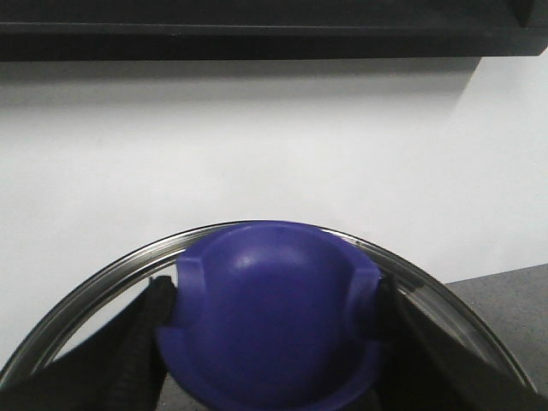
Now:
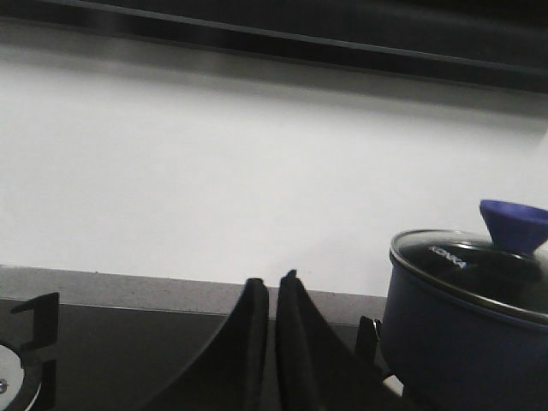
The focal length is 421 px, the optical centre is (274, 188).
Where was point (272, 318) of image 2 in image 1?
on the gripper
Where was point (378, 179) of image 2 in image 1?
[264, 189]
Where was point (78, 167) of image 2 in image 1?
out of view
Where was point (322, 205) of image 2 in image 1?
hidden
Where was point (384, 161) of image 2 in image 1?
[270, 165]
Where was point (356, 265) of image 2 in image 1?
hidden
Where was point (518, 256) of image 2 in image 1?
out of view
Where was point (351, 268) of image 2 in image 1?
hidden
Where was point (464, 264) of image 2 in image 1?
out of view
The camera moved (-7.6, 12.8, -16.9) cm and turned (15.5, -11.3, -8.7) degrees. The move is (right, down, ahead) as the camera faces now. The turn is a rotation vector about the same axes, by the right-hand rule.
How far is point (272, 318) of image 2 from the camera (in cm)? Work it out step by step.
Match in image 1: it moves with the camera, so can't triangulate
Estimated depth ≈ 10.2 cm
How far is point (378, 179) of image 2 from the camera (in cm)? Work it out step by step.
Match in image 1: (264, 189)
Lens distortion: small
Without the rotation = (264, 189) rotated by (-15.5, 11.3, 8.7) degrees = (340, 312)
Disparity in y = 312 - 179 = 133 px
Pixels from centre = 312 - 188 = 124 px
Depth = (focal length × move down - pixels from centre × move ahead) / disparity = (421 × 12.8 - 124 × (-16.9)) / 133 = (5388.8 - (-2095.6)) / 133 = 7484.4 / 133 = 56.3 cm
